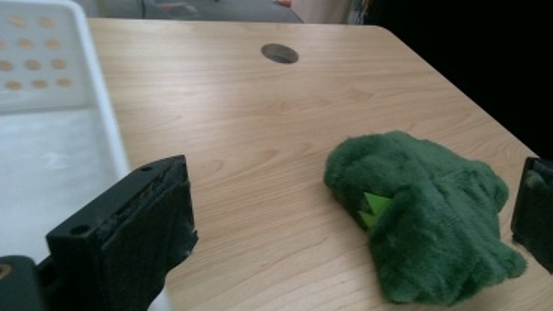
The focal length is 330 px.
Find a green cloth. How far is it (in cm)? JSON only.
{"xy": [441, 256], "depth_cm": 20.7}
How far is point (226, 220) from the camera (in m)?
0.23
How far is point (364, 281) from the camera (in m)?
0.23
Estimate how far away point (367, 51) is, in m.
0.50
